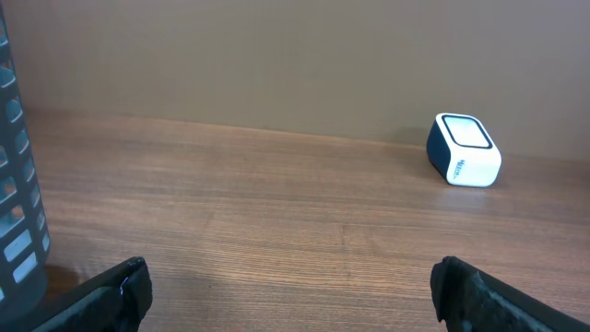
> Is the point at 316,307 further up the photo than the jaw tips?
no
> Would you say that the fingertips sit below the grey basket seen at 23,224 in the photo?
yes
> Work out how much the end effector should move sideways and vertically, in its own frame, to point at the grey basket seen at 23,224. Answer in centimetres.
18.6 cm to the left and 5.3 cm down
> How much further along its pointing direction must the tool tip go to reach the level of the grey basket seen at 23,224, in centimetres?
9.4 cm
